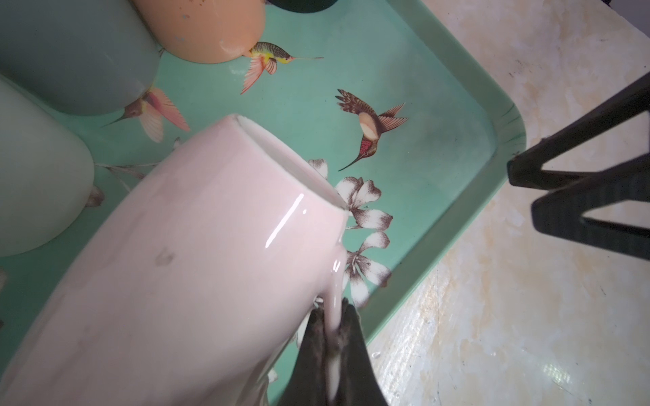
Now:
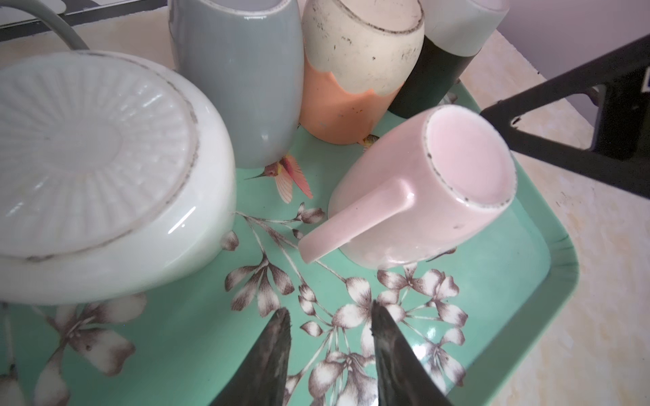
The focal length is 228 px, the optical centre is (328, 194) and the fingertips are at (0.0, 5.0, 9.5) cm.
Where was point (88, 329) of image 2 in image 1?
out of view
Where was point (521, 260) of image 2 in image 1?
[461, 145]
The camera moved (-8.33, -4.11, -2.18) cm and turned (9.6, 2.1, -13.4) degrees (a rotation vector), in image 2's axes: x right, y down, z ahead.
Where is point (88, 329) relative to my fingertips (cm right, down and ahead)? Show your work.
Same point in image 1: out of view, so can't triangulate
Depth ≈ 12.6 cm
Right of the camera ≈ -13.3 cm
Down from the camera ≈ 7.0 cm
From the fingertips = (right, down, depth) - fingertips = (-13.3, 7.0, 12.6) - (0.0, 5.0, 9.5) = (-13.3, 2.0, 3.1) cm
If I closed now, would that point be between the fingertips? no
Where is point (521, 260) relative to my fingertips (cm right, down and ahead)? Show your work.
Same point in image 1: (461, 145)
Lens distortion: small
Without the rotation = (461, 145) rotated by (-9.6, -2.1, 13.4) degrees = (452, 214)
Shift in x = 452 - 521 = -69 px
Pixels from centre = 452 - 328 = 124 px
Depth = (focal length · move right - pixels from centre · move ahead) / shift = (228 · (-8.33) - 124 · (-2.18)) / (-69) = (-1899.24 - (-270.32)) / (-69) = -1628.92 / (-69) = 23.6 cm
Right of the camera ≈ 20.1 cm
Down from the camera ≈ 6.4 cm
From the fingertips = (right, down, depth) - fingertips = (20.1, 6.4, 23.6) - (0.0, 5.0, 9.5) = (20.1, 1.4, 14.1) cm
If I closed now, would that point be between the fingertips? no
